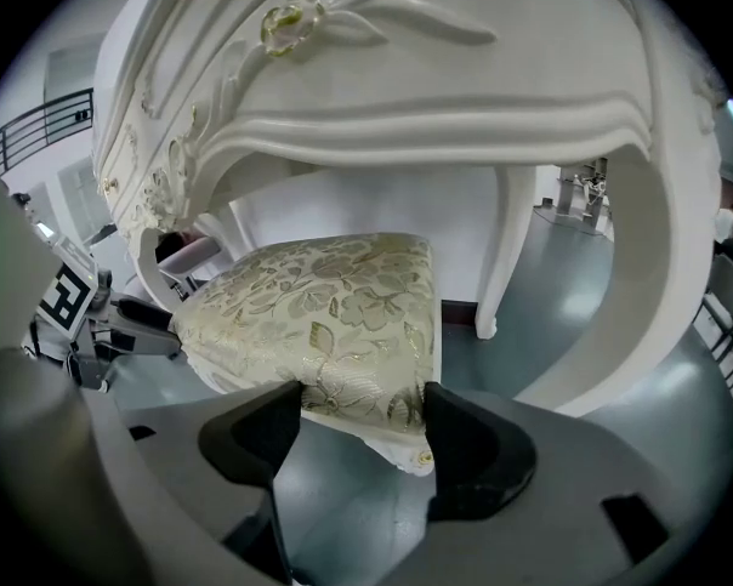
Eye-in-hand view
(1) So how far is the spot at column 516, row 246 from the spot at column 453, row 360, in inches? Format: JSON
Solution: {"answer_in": 14}
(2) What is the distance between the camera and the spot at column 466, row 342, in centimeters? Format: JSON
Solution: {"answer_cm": 55}
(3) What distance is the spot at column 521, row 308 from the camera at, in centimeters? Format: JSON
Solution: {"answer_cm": 59}
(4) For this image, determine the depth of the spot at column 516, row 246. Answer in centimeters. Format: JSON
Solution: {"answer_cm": 33}
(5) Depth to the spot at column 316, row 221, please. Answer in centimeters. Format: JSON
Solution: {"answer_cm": 56}
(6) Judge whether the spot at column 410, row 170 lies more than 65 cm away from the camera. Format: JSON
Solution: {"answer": false}
